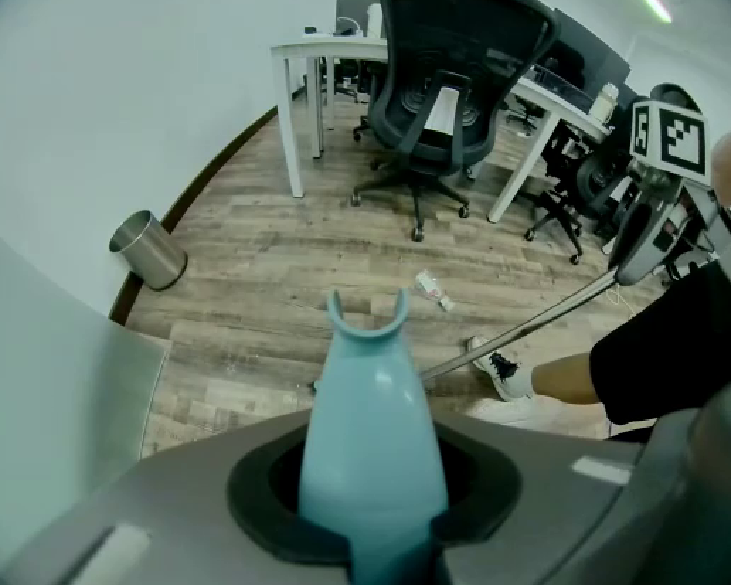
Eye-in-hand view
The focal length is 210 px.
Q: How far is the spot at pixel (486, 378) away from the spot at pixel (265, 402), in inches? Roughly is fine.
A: 31in.
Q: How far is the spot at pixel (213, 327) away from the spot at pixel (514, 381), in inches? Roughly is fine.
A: 43in.
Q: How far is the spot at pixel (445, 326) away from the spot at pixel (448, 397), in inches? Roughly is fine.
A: 10in.
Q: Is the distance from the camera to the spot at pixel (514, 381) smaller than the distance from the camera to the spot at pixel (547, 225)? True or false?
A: True.
